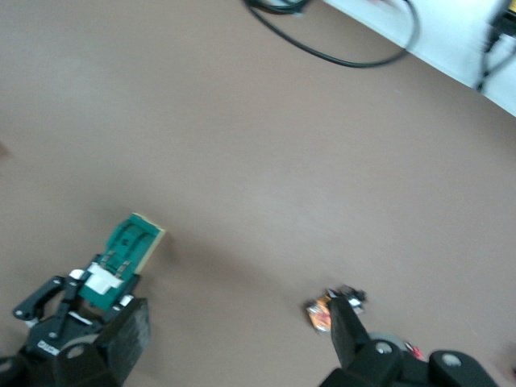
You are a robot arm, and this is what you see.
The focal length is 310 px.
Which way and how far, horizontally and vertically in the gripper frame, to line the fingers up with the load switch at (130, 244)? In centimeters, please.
The sideways and vertical offset from the gripper's axis to the load switch at (130, 244) is 14.2 cm to the left and 2.4 cm down.

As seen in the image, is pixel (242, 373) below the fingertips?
Yes.

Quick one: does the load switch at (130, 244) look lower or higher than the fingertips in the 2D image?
In the 2D image, the load switch at (130, 244) appears higher than the fingertips.

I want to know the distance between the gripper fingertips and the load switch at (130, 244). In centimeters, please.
The fingertips are 25.2 cm from the load switch at (130, 244).

